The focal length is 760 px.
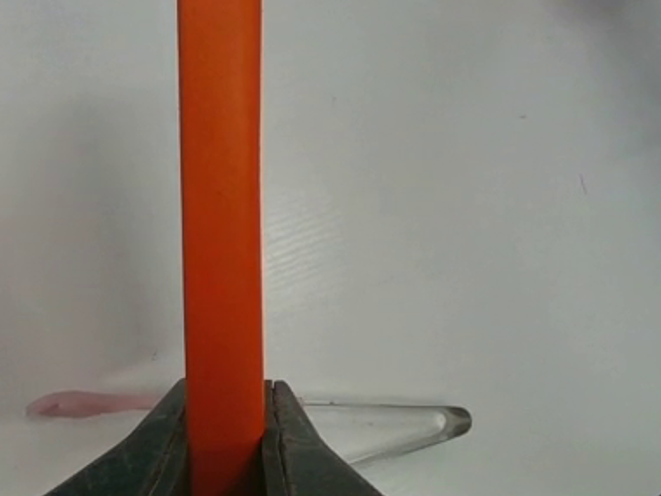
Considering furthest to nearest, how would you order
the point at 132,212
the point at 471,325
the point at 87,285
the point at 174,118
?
the point at 471,325
the point at 174,118
the point at 132,212
the point at 87,285

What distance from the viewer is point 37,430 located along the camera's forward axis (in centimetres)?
30.6

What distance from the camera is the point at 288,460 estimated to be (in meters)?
0.10

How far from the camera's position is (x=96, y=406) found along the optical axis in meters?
0.32

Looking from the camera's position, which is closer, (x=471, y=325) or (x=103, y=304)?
(x=103, y=304)

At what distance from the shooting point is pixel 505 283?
1.586 ft

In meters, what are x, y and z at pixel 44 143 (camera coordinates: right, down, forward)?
(-0.135, -0.049, 0.348)

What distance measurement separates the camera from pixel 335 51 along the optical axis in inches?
18.31

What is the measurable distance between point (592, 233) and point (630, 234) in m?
0.04

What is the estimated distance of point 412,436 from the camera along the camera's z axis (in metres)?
0.41

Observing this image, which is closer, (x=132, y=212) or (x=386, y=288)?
(x=132, y=212)

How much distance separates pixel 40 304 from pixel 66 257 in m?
0.03

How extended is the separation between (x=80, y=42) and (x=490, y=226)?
269 millimetres

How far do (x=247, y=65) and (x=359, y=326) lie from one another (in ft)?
1.06

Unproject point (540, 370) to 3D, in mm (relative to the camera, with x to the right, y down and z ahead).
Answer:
(129, 77, 477)

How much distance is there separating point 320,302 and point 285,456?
1.005ft

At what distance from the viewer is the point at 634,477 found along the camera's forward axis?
0.49m

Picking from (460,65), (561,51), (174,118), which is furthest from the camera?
(561,51)

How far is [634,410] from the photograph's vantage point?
0.51 metres

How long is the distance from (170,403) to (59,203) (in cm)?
24.9

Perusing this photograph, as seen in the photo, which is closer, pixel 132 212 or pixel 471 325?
pixel 132 212

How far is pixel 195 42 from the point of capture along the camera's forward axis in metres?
0.10

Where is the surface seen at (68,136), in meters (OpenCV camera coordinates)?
(-0.126, -0.054, 0.356)
